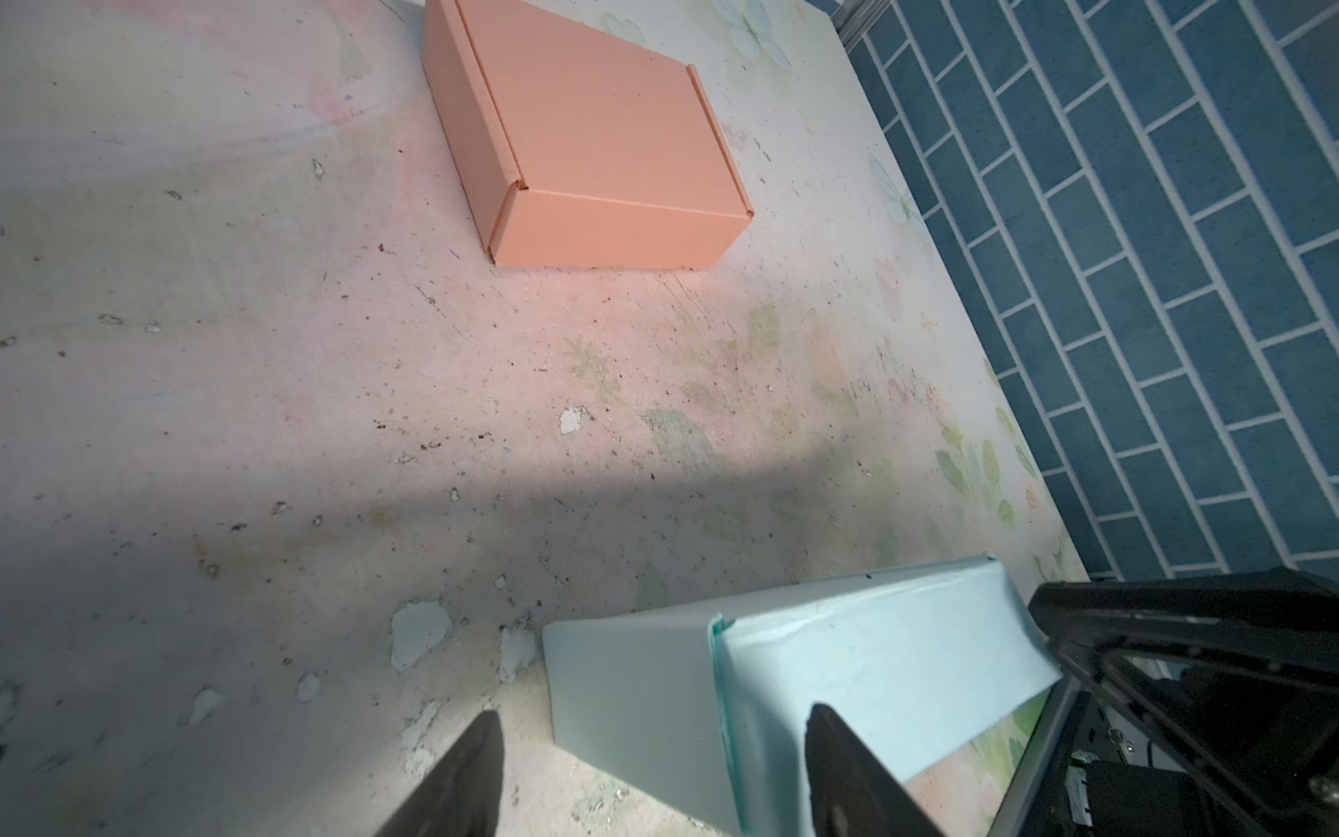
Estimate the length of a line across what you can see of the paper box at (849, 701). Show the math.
True size ≈ 17.7 cm
Endpoints: (564, 748), (1057, 668)
Apparent size = sqrt((1057 - 564)^2 + (748 - 668)^2) = 499 px
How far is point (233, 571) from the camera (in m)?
0.142
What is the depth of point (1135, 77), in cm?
46.8
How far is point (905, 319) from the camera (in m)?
0.457
